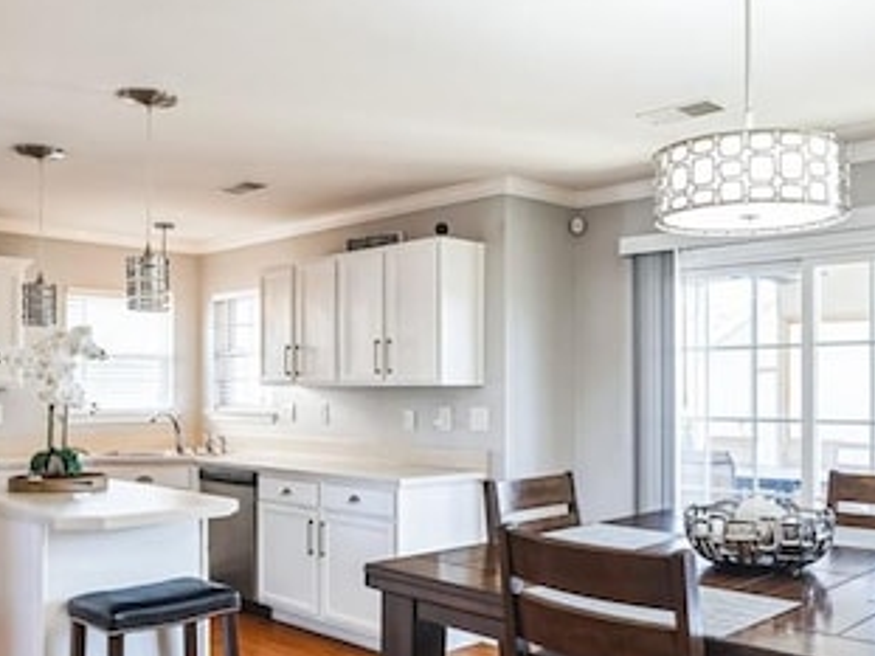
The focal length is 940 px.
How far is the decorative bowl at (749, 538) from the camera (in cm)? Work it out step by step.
Endpoints: (683, 527), (833, 534)
Real span ≈ 35.4 cm
Span in the image = √((833 − 683)² + (534 − 527)²) = 150 px
Depth = focal length × real span / span in the image = 940 × 35.4 / 150 = 221.8 cm
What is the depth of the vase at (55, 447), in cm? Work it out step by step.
Endpoints: (54, 403), (54, 478)
Real span ≈ 29.1 cm
Span in the image = 478 − 403 = 75 px
Depth = focal length × real span / span in the image = 940 × 29.1 / 75 = 364.7 cm
